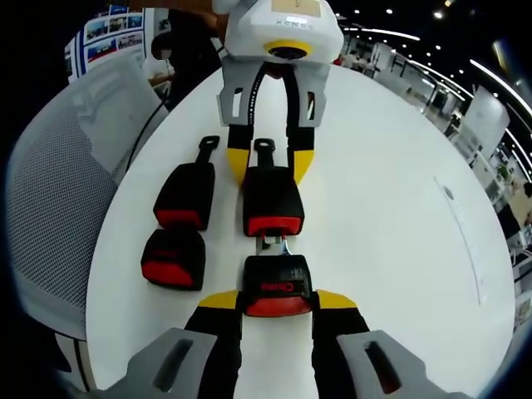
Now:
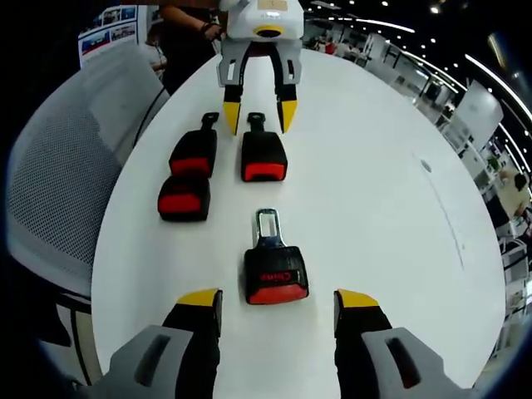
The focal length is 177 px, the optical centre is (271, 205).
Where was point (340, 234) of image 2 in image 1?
[363, 300]
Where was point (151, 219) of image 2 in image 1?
[139, 278]
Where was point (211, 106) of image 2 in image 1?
[211, 128]
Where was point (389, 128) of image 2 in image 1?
[409, 149]
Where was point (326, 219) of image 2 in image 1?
[348, 284]
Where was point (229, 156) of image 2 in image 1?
[229, 199]
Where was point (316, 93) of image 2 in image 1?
[330, 110]
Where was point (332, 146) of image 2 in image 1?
[354, 181]
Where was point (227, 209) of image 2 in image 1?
[227, 274]
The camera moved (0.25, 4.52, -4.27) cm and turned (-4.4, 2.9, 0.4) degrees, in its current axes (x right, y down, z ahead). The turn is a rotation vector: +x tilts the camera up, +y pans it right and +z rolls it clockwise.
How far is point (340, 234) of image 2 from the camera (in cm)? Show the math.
Same point in image 1: (363, 300)
Lens distortion: too large to triangulate
Depth by eye ~ 18.4 cm
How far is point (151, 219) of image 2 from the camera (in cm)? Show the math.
Same point in image 1: (139, 278)
Lens distortion: too large to triangulate
Depth by eye ~ 16.5 cm
